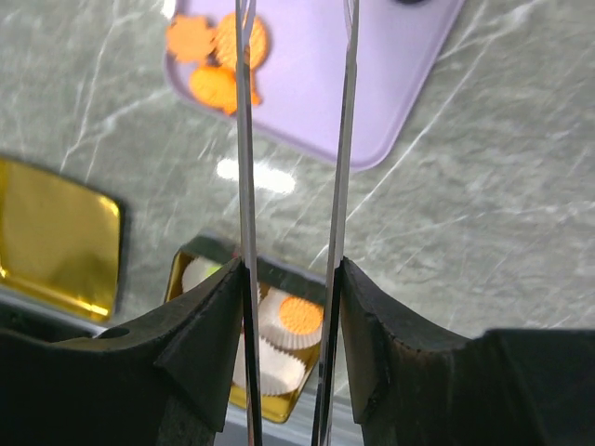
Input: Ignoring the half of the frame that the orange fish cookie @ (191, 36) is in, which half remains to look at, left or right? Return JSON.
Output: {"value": "right"}
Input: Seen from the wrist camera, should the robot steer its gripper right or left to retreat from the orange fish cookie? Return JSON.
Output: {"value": "right"}
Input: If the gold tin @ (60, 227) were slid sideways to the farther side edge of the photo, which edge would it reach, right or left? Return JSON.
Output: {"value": "right"}
